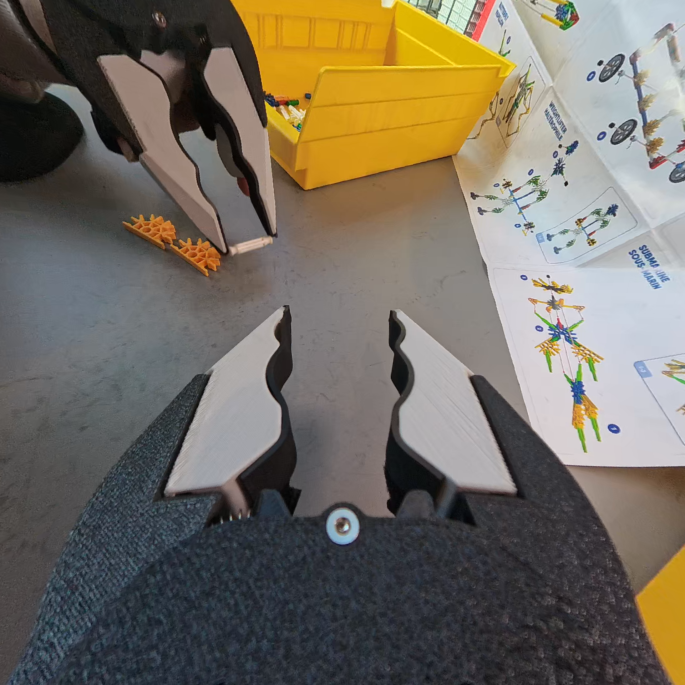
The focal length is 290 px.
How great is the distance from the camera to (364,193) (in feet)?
1.042

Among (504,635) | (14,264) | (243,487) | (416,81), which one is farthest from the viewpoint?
(416,81)

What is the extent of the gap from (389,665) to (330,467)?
0.132 metres

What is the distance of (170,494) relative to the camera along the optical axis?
6.1cm

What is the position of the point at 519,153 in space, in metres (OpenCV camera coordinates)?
(0.217, -0.231, 0.351)

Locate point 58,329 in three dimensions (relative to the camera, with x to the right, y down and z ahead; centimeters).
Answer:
(-17.3, -0.8, 17.5)

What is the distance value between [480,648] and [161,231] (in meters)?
0.275

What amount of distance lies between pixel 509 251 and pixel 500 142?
0.183 m

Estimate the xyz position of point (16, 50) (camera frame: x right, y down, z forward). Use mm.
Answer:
(-207, -185, 182)

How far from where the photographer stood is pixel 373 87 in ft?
0.790

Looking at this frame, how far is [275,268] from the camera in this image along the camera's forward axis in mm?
236

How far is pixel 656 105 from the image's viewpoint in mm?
233

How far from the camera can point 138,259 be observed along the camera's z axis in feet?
0.699

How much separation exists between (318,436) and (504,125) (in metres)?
0.450

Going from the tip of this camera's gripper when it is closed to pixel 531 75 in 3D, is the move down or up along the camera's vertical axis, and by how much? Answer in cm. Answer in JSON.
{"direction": "up", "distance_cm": 28.4}

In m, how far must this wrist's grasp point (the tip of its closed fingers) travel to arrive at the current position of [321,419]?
0.069

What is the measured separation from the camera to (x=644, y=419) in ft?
0.648

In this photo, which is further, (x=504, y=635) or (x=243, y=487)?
(x=243, y=487)

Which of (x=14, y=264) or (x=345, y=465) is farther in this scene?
(x=14, y=264)

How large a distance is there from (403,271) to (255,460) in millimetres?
231

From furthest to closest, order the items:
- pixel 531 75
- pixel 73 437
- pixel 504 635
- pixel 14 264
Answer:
pixel 531 75
pixel 14 264
pixel 73 437
pixel 504 635

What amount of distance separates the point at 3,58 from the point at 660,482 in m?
0.535

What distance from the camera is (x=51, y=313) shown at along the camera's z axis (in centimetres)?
18.0

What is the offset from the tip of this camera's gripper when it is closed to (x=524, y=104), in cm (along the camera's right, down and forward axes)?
(21.3, -26.4, 18.4)

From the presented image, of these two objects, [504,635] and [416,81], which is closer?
[504,635]

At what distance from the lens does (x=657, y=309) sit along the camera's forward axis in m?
0.230

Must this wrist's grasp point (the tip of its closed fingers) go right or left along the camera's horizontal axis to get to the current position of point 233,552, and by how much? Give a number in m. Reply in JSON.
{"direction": "left", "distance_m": 0.018}
